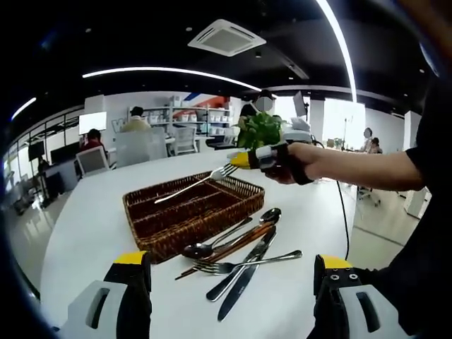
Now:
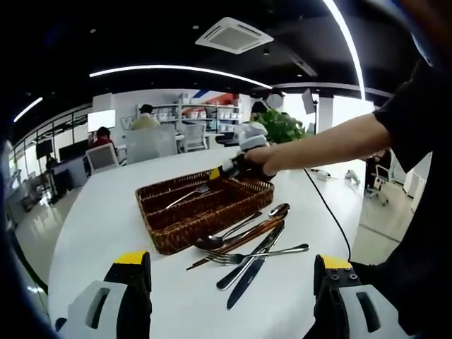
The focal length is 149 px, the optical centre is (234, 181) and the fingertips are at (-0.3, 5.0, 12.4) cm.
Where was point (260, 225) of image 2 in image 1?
[251, 232]
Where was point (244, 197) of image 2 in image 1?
[233, 202]
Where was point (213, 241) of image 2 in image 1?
[202, 249]
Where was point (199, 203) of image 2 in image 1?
[187, 209]
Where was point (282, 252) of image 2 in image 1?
[273, 260]
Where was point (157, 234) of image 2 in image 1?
[143, 243]
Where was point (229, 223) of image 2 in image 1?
[218, 230]
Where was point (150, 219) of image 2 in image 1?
[136, 227]
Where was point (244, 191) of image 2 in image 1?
[233, 196]
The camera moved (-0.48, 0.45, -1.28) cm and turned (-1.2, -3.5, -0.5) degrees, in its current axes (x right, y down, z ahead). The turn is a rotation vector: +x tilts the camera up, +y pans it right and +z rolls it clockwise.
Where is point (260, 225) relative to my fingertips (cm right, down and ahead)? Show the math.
In image 1: (251, 232)
Lens distortion: small
Corrected for the turn = (251, 232) rotated by (1.2, 3.5, 0.5) degrees = (260, 229)
Shift in y = 229 - 225 = 4 px, too small to triangulate
Depth by eye ≈ 31.4 cm
Right of the camera ≈ 5.9 cm
Down from the camera ≈ 9.6 cm
From the fingertips = (right, down, depth) - fingertips = (5.9, 9.6, 31.4) - (-0.3, 5.0, 12.4) = (6.2, 4.6, 19.0) cm
Between the fingers? no
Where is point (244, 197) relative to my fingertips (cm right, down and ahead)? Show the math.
In image 1: (233, 202)
Lens distortion: small
Corrected for the turn = (233, 202) rotated by (1.2, 3.5, 0.5) degrees = (242, 199)
Shift in x = 242 - 244 = -2 px, too small to triangulate
Depth by eye ≈ 38.6 cm
Right of the camera = (x - centre x) × depth / focal length = (244 - 234) × 38.6 / 149 = 2.6 cm
Down from the camera = (y - centre y) × depth / focal length = (197 - 181) × 38.6 / 149 = 4.1 cm
From the fingertips = (right, down, depth) - fingertips = (2.6, 4.1, 38.6) - (-0.3, 5.0, 12.4) = (2.9, -0.9, 26.2) cm
Between the fingers? no
